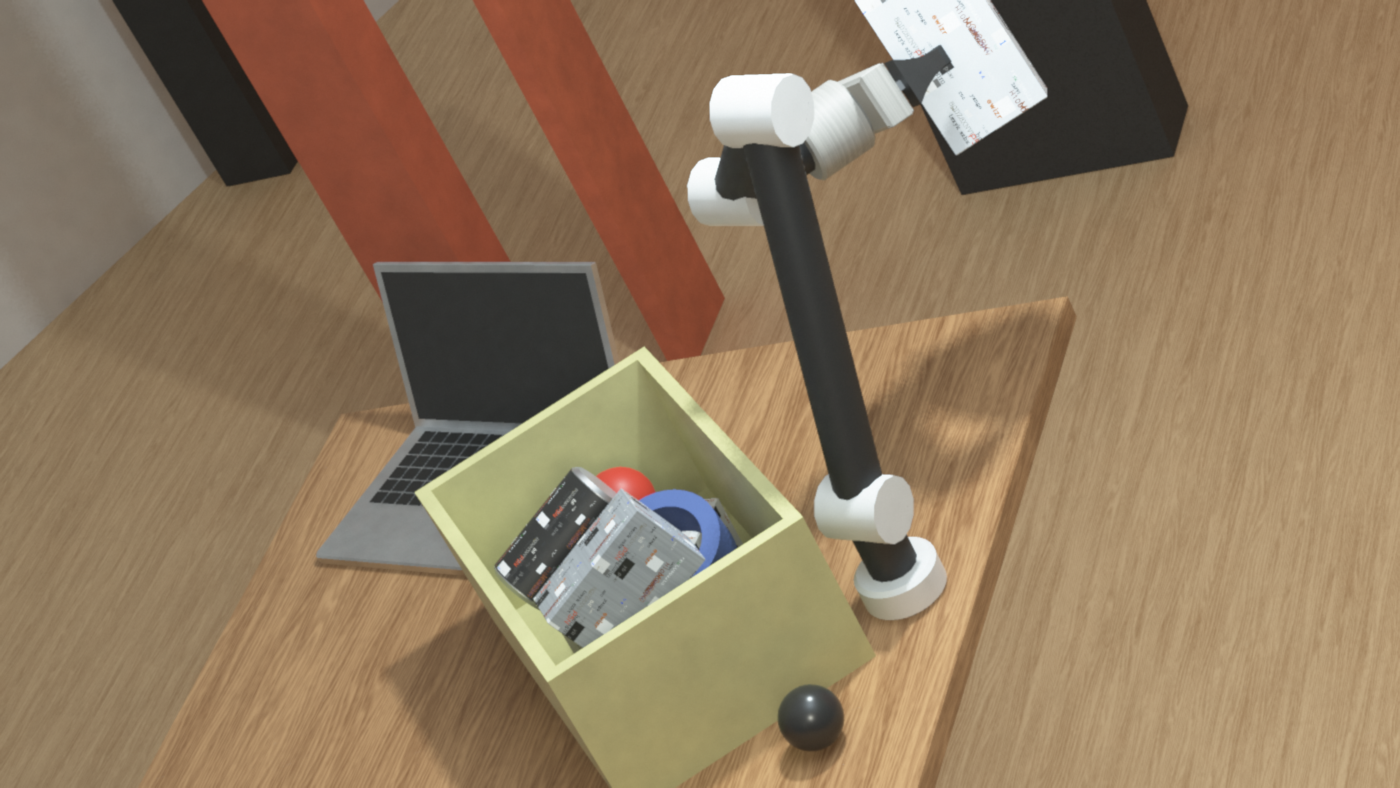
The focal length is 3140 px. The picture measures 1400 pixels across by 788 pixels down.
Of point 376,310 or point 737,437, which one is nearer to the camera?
point 737,437

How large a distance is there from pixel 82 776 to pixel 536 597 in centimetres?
217.5

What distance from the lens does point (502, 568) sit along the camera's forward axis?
282.3cm

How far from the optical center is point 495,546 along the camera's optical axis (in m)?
3.023

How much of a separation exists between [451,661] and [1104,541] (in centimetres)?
138.6

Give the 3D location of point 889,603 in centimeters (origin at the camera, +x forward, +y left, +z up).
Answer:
(279.3, -16.9, -18.7)

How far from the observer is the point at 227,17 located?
438.0 cm

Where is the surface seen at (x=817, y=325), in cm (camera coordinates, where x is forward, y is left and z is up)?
(269.2, -10.1, 5.9)

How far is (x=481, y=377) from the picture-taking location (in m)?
3.295

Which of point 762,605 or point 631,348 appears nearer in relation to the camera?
point 762,605

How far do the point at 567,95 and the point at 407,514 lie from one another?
5.065 feet

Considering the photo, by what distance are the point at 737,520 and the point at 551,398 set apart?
318 mm

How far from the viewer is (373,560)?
10.557 feet

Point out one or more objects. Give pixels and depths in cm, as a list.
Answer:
- can (552,533): 280.9 cm
- box (616,571): 272.3 cm

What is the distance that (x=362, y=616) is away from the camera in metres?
3.168

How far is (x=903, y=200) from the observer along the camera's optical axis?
5061mm

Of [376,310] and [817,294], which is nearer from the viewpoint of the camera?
[817,294]

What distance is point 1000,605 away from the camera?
417.4 cm
